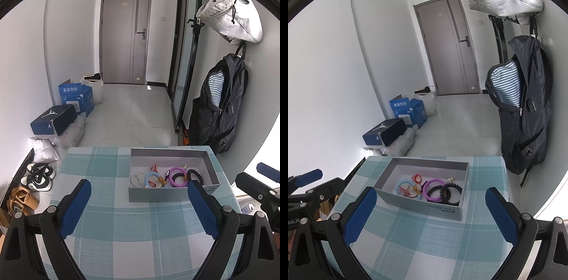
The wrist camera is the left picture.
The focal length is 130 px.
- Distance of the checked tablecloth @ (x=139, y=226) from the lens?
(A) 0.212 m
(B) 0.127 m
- A
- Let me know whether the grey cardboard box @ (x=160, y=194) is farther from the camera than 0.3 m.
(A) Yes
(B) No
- B
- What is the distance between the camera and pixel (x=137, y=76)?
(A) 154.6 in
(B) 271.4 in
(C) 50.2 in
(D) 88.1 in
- D
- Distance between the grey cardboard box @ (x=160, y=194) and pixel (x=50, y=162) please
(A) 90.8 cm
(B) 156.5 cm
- A
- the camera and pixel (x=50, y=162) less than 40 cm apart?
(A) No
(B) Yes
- A
